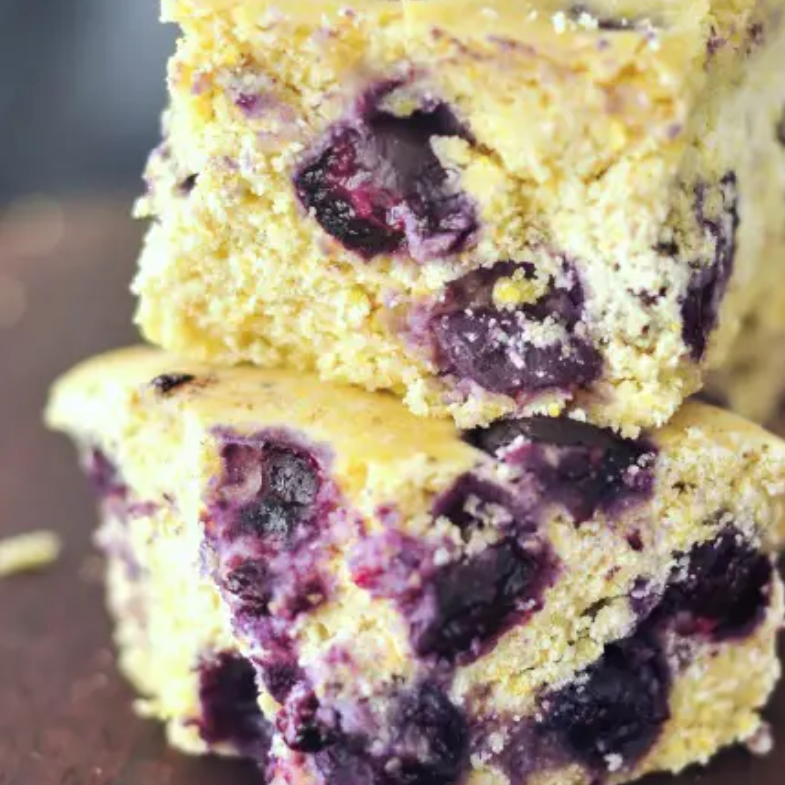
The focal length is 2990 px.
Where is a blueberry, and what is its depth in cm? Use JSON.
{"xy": [388, 185], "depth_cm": 23.5}
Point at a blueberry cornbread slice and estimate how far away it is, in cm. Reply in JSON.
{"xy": [429, 591], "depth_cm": 23.1}
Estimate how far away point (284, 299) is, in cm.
24.3
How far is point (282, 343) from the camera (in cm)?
24.6
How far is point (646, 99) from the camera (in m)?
0.23
